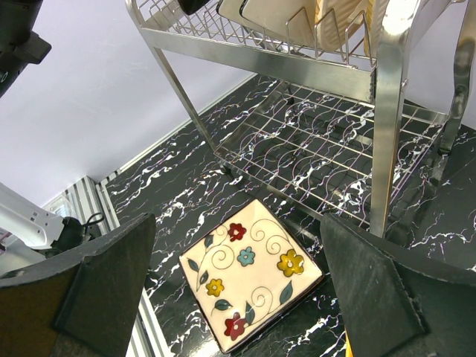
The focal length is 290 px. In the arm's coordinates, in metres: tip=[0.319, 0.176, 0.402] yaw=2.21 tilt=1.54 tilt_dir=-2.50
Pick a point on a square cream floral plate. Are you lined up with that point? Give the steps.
Square cream floral plate: pixel (247, 271)
Spot straight below the gripper: (318, 344)
Gap right in the picture ≈ -0.106 m
Gap up in the picture ≈ 0.125 m
Picture right, in the arm's axes = (cos(yaw), sin(yaw)) = (cos(2.21), sin(2.21)) = (-0.597, 0.803)
Picture up, in the arm's axes = (-sin(yaw), cos(yaw)) = (-0.803, -0.597)
Move = gap right × picture right + gap up × picture up = -0.106 × (-0.597, 0.803) + 0.125 × (-0.803, -0.597) = (-0.037, -0.160) m
Target = tip + move = (0.319, 0.176) + (-0.037, -0.160) = (0.282, 0.016) m
Length of the move = √((-0.037)² + (-0.160)²) = 0.164 m
Lined up (within 0.02 m)? 0.164 ≥ 0.02, so no
